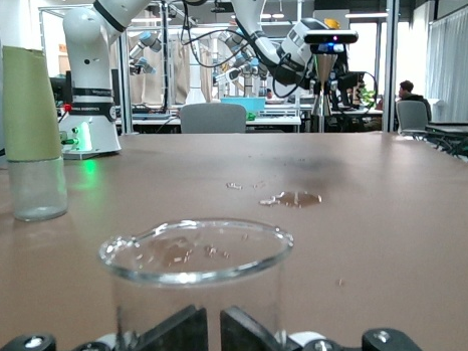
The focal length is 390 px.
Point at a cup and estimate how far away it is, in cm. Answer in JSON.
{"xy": [198, 290], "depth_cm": 9.2}
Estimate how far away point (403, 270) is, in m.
0.37
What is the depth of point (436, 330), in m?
0.28
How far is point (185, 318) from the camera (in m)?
0.09
